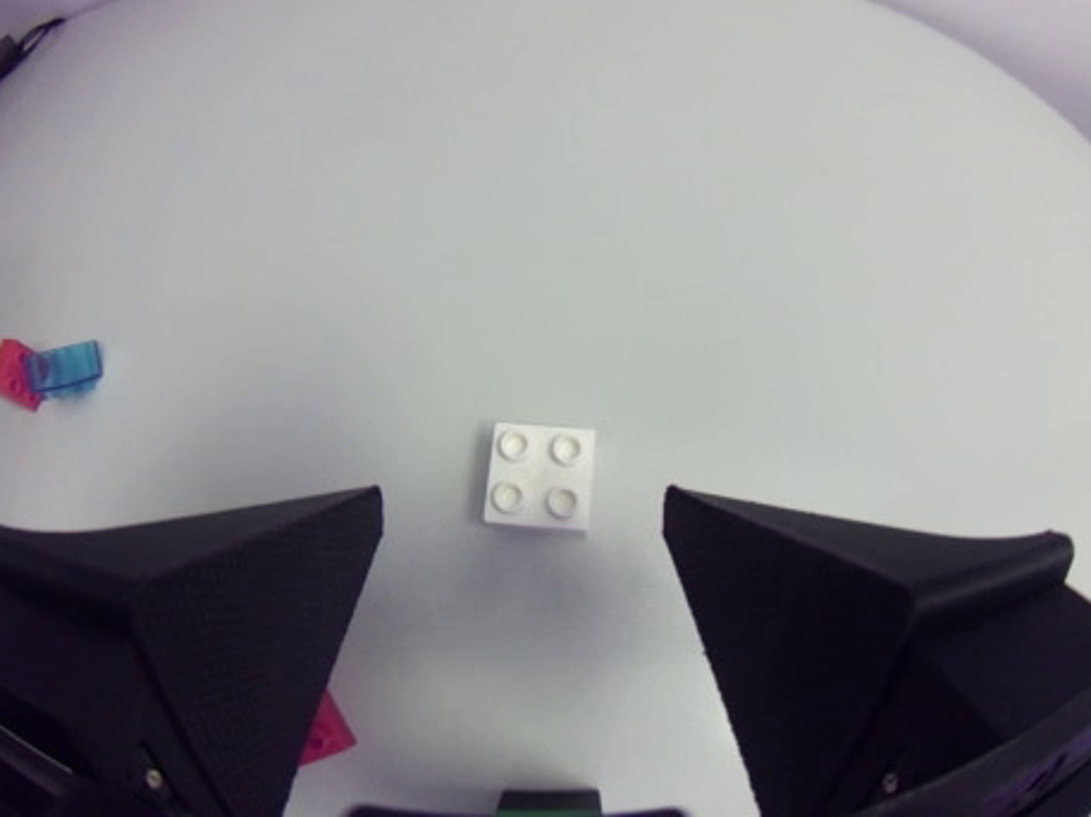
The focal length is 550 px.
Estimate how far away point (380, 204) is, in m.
0.233
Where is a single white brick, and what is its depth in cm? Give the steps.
Pixel: (540, 476)
Endpoints: (488, 472), (593, 481)
Apparent size = √((593 - 488)² + (481 - 472)²) = 105 px
Physical size ≈ 3.2 cm
Distance = focal length × physical size / apparent size = 550 × 3.2 / 105 = 16.8 cm
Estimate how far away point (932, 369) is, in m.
0.182
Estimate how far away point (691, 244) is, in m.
0.212
